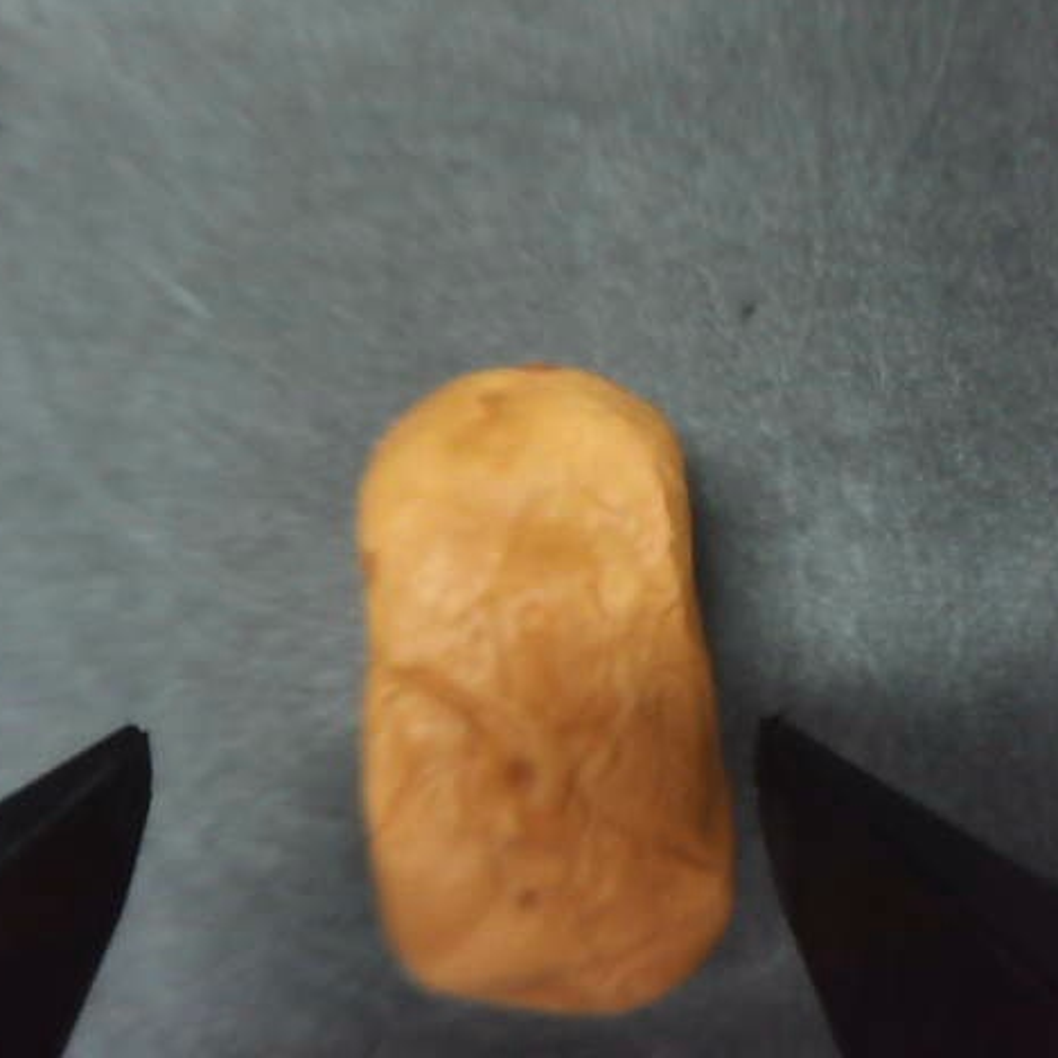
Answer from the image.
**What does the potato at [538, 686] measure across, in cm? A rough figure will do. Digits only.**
5

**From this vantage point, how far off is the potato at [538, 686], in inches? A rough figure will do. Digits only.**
5

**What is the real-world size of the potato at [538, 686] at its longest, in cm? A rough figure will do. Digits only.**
8

